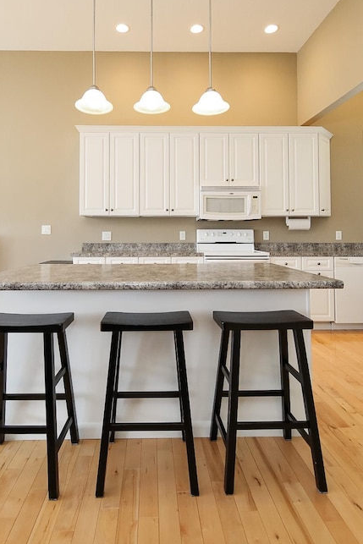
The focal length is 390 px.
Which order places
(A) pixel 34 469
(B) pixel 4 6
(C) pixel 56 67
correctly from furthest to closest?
1. (C) pixel 56 67
2. (B) pixel 4 6
3. (A) pixel 34 469

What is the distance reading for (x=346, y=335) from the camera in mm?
4442

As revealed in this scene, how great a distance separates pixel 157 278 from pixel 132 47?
3.81m

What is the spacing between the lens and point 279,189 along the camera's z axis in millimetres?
4562

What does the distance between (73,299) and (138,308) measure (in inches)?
13.9

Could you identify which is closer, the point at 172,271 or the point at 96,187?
the point at 172,271

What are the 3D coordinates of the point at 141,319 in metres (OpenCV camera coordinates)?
(-0.19, 0.21, 1.85)

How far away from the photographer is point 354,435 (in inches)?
92.0

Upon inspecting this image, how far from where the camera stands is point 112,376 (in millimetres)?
1807

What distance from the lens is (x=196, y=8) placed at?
367 cm

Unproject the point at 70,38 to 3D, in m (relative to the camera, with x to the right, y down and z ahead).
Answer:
(-1.29, -2.72, 4.22)

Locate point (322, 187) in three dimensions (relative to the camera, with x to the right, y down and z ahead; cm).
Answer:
(164, -100, 460)

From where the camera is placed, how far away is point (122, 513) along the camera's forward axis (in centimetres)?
168

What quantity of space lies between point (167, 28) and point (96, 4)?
0.83m

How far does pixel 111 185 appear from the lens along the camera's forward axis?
439 centimetres

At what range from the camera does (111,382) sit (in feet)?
5.82

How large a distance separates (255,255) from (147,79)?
250 centimetres

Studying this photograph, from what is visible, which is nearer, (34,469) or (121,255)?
(34,469)

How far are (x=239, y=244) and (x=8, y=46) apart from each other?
3.69 m

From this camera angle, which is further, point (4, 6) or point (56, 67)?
point (56, 67)

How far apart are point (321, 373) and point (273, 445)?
4.06 ft

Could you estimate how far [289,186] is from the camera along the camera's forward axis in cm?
457

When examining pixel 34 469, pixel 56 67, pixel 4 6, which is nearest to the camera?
pixel 34 469
